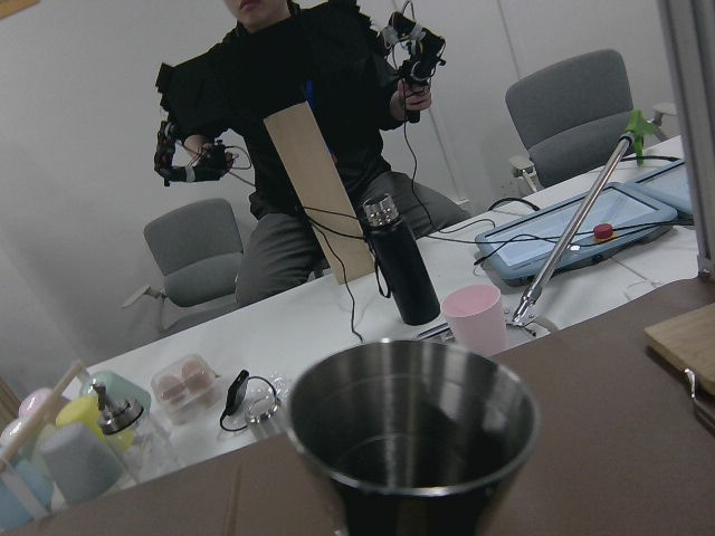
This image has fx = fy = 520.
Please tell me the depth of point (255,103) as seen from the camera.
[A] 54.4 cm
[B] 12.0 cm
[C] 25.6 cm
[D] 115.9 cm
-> [D]
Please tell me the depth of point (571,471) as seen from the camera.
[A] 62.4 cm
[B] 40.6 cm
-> [B]
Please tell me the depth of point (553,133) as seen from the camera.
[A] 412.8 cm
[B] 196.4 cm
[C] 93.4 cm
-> [B]
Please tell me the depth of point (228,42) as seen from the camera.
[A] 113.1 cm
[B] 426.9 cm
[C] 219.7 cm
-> [A]
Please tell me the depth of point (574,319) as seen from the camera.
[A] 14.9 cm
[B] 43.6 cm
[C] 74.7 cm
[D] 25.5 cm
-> [C]
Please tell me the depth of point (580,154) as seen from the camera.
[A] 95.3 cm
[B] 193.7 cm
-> [B]
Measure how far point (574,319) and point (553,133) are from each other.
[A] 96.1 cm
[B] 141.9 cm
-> [B]
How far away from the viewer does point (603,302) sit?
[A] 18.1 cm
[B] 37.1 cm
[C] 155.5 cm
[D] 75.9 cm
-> [D]
